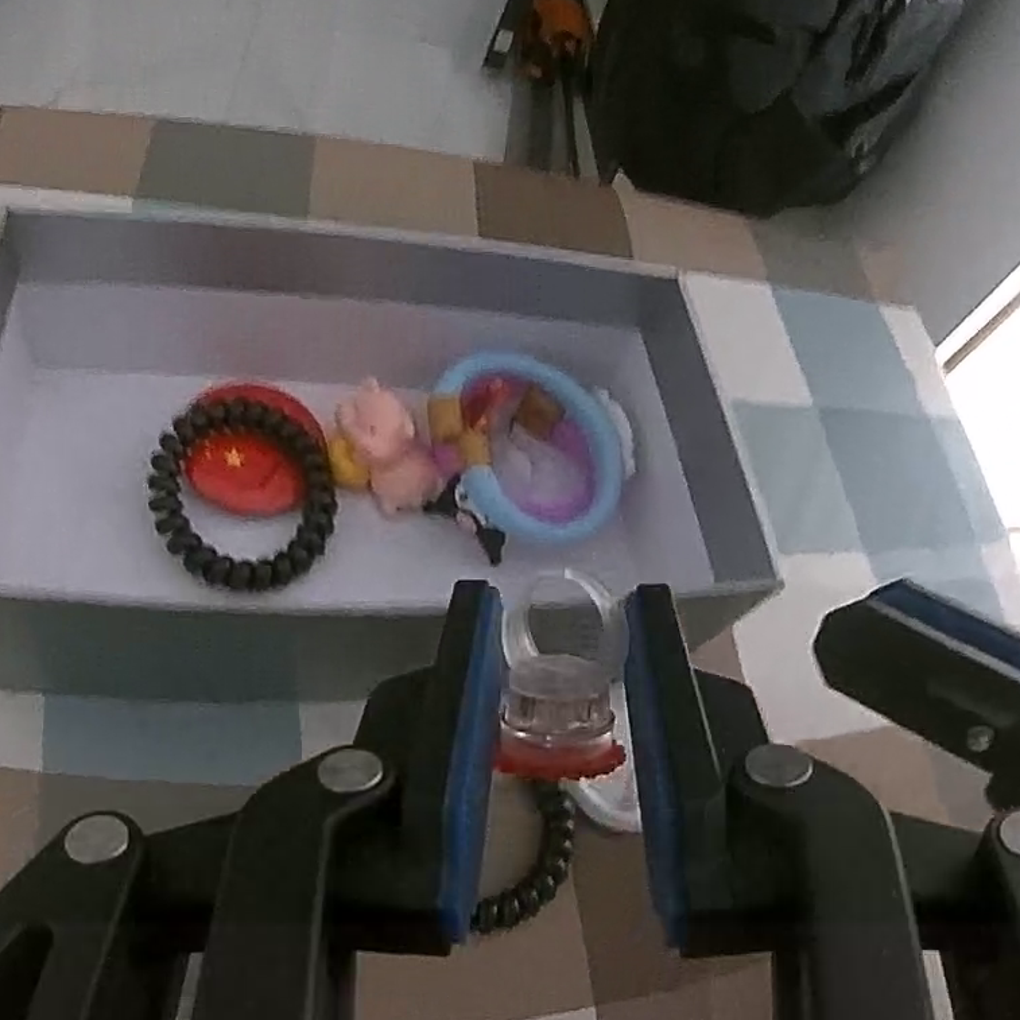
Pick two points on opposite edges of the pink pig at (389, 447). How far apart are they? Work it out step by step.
True size: about 3.7 cm
Edge pixels: (357, 388), (422, 508)
Size in pixels = sqrt((422 - 357)^2 + (508 - 388)^2) = 136 px
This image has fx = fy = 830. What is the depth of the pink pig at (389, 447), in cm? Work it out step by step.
Depth = focal length * true size / size in pixels = 830 * 3.7 / 136 = 22.6 cm
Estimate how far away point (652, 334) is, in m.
0.24
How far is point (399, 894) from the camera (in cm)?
6.7
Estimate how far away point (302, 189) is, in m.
0.28
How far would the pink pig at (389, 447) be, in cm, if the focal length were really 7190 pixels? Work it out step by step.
Depth = focal length * true size / size in pixels = 7190 * 3.7 / 136 = 195.6 cm
